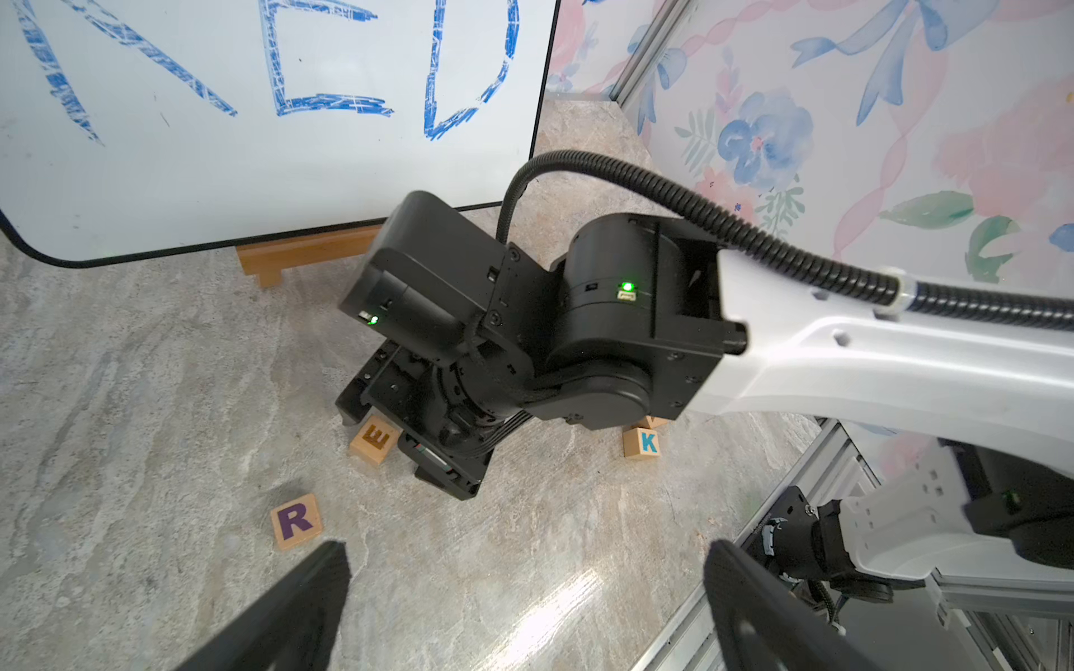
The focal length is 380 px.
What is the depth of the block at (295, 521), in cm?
27.1
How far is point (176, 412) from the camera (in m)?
0.297
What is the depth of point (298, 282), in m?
0.374
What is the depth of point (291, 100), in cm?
27.9
